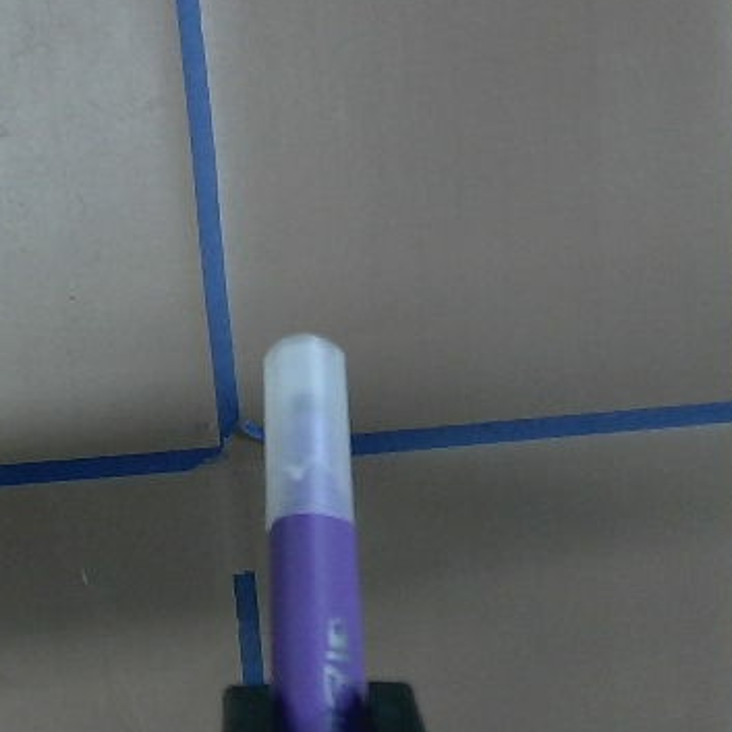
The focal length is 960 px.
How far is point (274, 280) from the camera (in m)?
0.425
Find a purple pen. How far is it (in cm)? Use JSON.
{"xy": [305, 421], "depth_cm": 17.9}
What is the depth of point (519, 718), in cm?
45.8
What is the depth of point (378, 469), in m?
0.439
